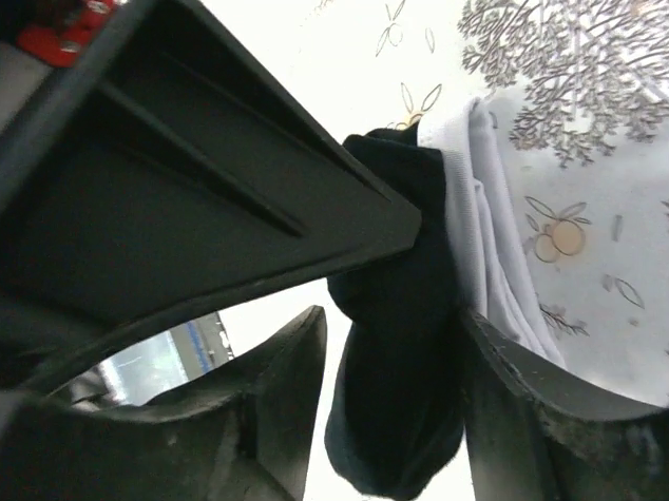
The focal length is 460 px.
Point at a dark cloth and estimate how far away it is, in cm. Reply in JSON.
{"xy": [395, 419], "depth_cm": 12.7}
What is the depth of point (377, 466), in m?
0.128
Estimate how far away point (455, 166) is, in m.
0.133
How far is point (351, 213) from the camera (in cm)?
11.5
